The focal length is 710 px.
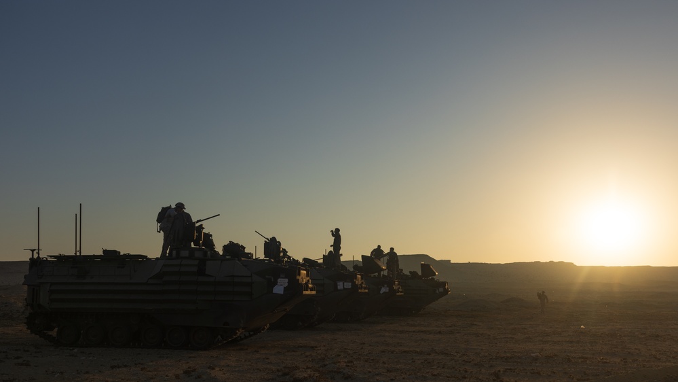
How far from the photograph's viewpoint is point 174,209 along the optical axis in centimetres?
2148

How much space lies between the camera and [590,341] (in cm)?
2130

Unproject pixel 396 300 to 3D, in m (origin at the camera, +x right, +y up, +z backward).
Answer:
(2.96, -5.69, -37.00)

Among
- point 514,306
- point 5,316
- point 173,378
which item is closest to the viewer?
point 173,378

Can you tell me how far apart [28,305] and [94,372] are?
695cm

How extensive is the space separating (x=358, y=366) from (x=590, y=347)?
7.77 metres

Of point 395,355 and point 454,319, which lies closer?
point 395,355

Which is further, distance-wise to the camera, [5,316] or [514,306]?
[514,306]

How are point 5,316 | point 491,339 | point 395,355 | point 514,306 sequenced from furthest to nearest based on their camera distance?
1. point 514,306
2. point 5,316
3. point 491,339
4. point 395,355

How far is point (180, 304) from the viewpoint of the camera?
1873 centimetres

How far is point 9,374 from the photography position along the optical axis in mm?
13562

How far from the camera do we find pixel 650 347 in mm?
19672

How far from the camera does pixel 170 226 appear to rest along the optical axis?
21453 millimetres

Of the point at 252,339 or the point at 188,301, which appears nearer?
the point at 188,301

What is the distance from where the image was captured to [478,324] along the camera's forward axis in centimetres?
2934

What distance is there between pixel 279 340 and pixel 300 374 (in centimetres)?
782

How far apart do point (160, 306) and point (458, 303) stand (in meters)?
36.6

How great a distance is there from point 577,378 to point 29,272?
15207 millimetres

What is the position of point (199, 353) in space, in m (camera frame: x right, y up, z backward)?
(-3.52, -4.10, -17.95)

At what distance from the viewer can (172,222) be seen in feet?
70.0

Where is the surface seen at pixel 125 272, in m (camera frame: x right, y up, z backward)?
(-5.79, -2.22, -19.36)

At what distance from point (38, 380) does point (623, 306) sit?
43.5m

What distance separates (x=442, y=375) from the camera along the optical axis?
14016 millimetres
